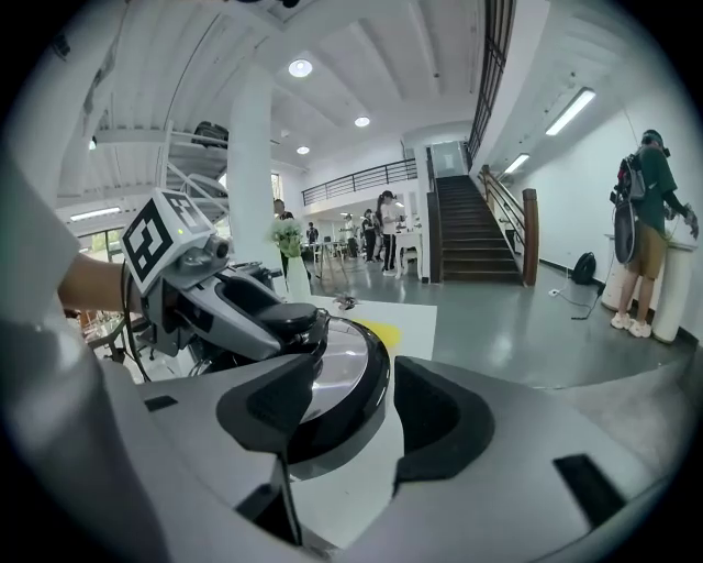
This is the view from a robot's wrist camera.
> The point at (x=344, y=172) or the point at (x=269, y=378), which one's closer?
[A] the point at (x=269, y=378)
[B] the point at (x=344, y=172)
A
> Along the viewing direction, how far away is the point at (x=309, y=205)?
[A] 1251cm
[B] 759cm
B
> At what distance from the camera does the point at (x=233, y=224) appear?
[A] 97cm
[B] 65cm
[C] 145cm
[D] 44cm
A
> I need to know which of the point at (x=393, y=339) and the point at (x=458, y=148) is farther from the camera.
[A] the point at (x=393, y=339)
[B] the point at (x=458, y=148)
B
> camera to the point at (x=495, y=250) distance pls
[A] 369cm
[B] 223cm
B
